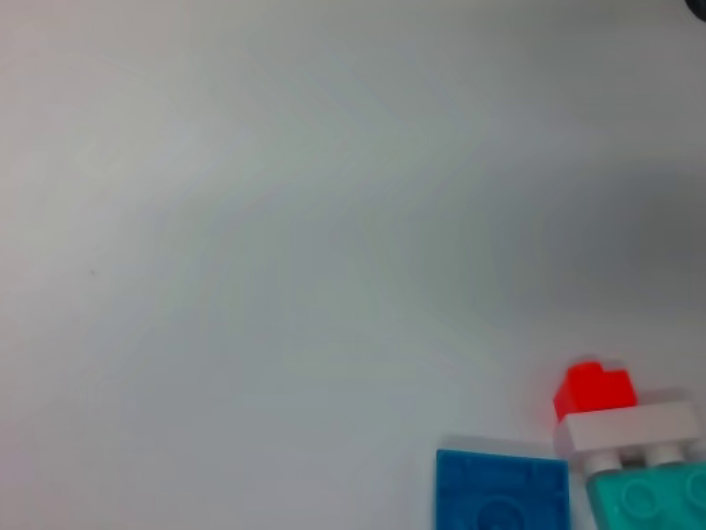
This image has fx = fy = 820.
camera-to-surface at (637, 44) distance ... 29 cm
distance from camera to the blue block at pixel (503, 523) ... 19 cm
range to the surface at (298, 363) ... 22 cm
